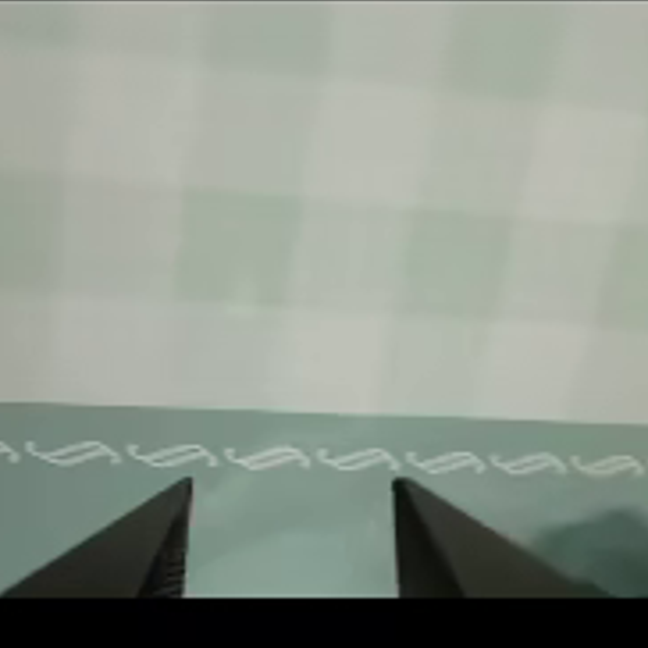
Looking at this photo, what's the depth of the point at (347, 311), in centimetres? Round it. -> 32 cm
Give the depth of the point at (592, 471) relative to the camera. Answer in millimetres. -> 357 mm
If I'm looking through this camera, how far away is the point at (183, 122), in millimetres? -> 287 mm
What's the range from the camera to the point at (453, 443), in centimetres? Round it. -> 34 cm
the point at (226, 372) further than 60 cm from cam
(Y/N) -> N
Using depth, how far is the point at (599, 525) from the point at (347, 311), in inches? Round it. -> 6 in
